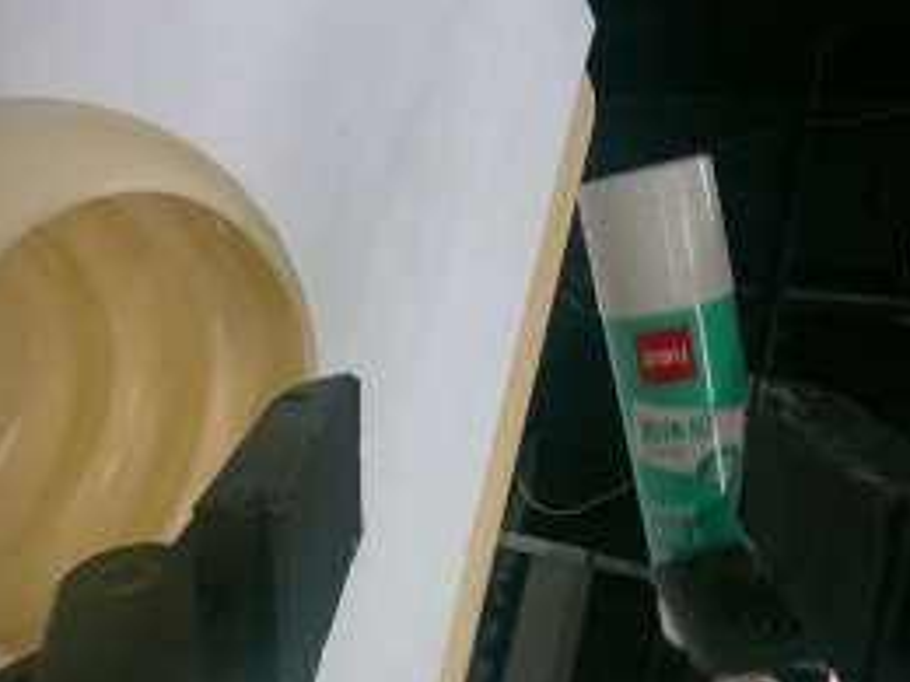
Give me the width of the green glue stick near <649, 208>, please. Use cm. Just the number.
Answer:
2.4
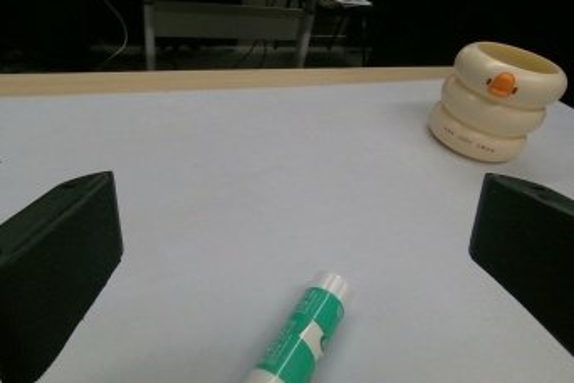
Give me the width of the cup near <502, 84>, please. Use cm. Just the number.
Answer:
10.0
